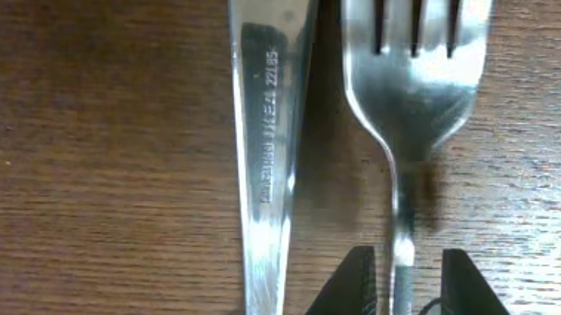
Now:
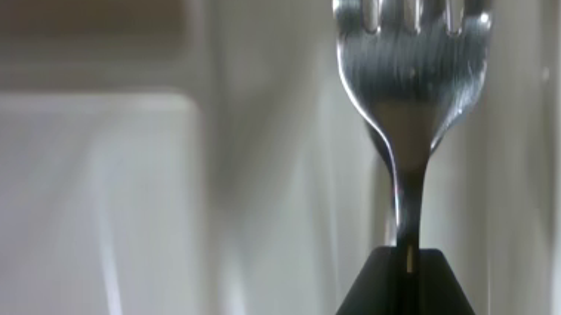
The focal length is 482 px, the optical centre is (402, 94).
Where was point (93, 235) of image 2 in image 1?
out of view
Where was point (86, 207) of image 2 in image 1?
out of view
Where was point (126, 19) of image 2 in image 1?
out of view
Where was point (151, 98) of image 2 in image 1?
out of view
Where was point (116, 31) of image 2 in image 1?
out of view
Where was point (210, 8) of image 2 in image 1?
out of view
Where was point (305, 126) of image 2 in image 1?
out of view
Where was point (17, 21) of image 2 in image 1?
out of view
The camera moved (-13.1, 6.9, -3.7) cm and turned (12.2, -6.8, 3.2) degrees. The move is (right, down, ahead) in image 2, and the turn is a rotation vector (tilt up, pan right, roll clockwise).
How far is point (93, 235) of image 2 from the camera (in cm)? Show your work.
Match in image 1: out of view, so can't triangulate
Depth by eye ≈ 17.0 cm
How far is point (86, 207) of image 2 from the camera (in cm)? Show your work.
Match in image 1: out of view, so can't triangulate
Depth by eye ≈ 16.8 cm
